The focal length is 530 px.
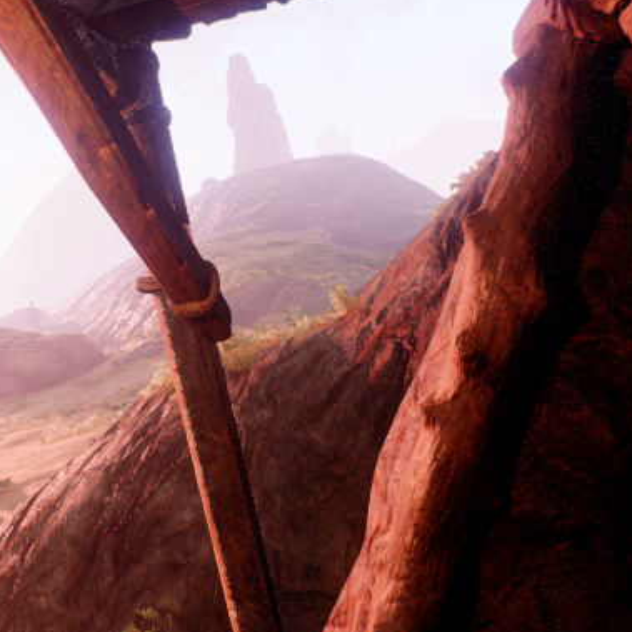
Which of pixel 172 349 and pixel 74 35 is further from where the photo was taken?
pixel 172 349

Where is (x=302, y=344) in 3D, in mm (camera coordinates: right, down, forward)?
(-175, 299, 6038)

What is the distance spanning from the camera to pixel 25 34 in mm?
1570

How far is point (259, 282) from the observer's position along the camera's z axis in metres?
41.9

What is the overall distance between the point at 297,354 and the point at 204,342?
10.2 ft

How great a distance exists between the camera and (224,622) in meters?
4.50

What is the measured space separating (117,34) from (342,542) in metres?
4.03

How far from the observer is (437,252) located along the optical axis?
5.81 m

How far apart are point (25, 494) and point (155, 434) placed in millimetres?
8113

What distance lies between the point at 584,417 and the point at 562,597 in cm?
90

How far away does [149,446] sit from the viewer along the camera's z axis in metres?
6.04

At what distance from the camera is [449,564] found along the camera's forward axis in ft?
8.94

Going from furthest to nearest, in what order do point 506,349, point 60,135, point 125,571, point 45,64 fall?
point 125,571 > point 506,349 > point 60,135 > point 45,64

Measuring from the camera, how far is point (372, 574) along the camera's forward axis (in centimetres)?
323

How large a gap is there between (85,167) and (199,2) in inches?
35.7

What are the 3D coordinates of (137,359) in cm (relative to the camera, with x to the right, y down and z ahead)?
(-1175, 273, 3428)

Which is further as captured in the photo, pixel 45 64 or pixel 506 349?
pixel 506 349

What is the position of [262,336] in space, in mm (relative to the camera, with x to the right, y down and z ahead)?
(-704, 232, 6769)

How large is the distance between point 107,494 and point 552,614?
15.0 feet

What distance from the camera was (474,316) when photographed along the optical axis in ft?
8.54

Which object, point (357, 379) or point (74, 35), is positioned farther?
point (357, 379)

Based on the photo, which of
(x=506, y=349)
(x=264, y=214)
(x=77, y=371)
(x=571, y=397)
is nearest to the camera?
(x=506, y=349)

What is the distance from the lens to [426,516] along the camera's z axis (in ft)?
8.75
